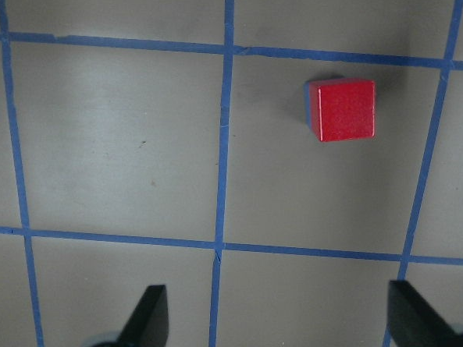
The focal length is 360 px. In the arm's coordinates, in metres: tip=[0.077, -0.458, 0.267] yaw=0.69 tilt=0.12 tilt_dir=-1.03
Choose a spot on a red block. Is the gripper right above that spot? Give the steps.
Red block: at (339, 104)
Where the gripper would land: (263, 159)
Offset right in the image ~ 0.069 m
Offset up in the image ~ 0.068 m
Image right, in the arm's axes = (cos(yaw), sin(yaw)) = (cos(0.69), sin(0.69)) = (0.771, 0.637)
Image up, in the arm's axes = (-sin(yaw), cos(yaw)) = (-0.637, 0.771)
Move = offset right * image right + offset up * image up = 0.069 * (0.771, 0.637) + 0.068 * (-0.637, 0.771) = (0.010, 0.096) m
New position = tip + move = (0.077, -0.458) + (0.010, 0.096) = (0.087, -0.362) m
Length of the move = sqrt(0.010**2 + 0.096**2) = 0.097 m
Lined up (within 0.02 m)? 0.097 >= 0.02, so no
